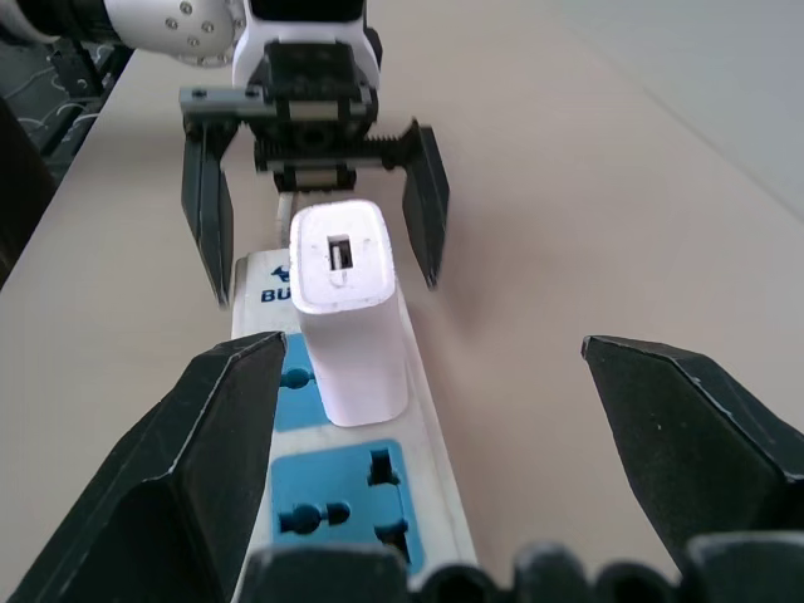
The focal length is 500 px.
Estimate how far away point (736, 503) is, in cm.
6.3
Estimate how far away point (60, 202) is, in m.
0.26
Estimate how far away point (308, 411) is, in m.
0.14
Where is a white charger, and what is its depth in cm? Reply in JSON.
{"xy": [342, 260], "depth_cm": 12.9}
